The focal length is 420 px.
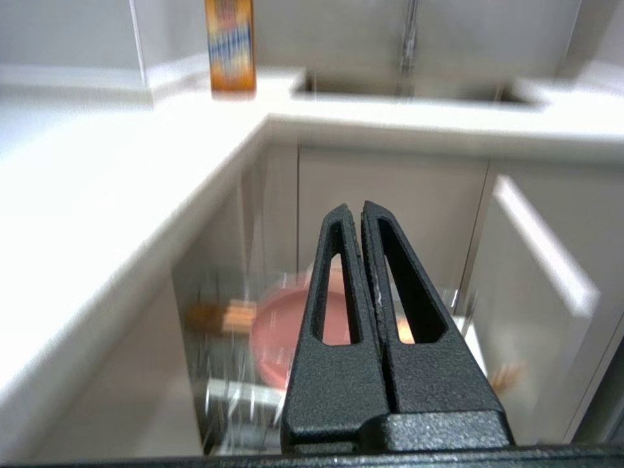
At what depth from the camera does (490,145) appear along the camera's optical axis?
64.1 centimetres

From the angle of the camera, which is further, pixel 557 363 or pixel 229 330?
pixel 229 330

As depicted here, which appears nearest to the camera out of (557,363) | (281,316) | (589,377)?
(557,363)

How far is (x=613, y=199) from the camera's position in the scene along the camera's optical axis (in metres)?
0.662

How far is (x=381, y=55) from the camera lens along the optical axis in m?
1.065

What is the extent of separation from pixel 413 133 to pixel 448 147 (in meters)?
0.060

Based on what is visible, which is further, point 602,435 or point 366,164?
point 602,435

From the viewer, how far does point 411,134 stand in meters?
0.651

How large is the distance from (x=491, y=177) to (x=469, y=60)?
0.515 meters

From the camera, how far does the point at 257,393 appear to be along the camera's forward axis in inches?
24.66

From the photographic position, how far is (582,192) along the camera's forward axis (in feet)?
2.170

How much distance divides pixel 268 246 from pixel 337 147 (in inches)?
8.90

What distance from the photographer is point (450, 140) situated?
25.36 inches

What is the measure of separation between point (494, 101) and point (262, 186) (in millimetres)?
710

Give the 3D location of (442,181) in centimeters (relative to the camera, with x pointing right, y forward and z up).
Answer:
(21.3, 68.4, 8.6)

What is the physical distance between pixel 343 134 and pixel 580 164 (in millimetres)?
366

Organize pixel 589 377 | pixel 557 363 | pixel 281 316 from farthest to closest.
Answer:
pixel 589 377
pixel 281 316
pixel 557 363

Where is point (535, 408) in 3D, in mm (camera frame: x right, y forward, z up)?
(257, 475, -201)

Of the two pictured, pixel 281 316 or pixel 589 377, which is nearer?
pixel 281 316

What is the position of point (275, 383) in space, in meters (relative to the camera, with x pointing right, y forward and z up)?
(-0.053, 0.614, -0.217)

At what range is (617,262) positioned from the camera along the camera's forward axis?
0.726 meters

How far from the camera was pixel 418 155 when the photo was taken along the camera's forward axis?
26.31 inches

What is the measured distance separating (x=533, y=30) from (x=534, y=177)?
0.540 m
